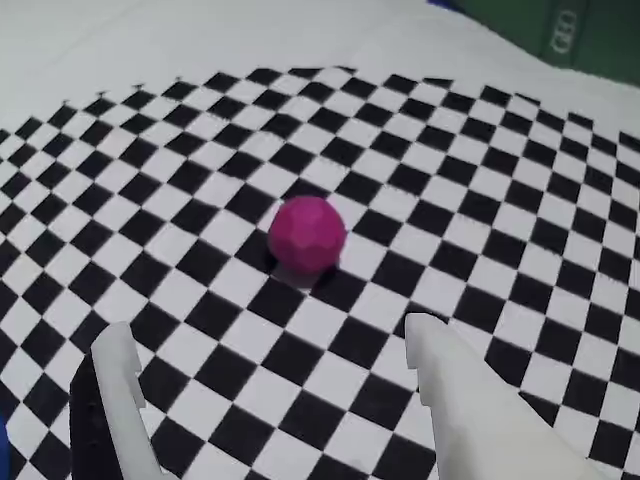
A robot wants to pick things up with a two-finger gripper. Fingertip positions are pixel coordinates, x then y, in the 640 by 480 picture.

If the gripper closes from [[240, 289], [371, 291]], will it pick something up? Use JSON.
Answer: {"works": false, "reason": "slips"}

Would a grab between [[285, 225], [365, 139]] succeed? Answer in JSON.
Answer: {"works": false, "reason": "finger_hits_object"}

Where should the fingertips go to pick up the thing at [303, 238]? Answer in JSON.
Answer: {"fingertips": [[244, 251], [368, 252]]}

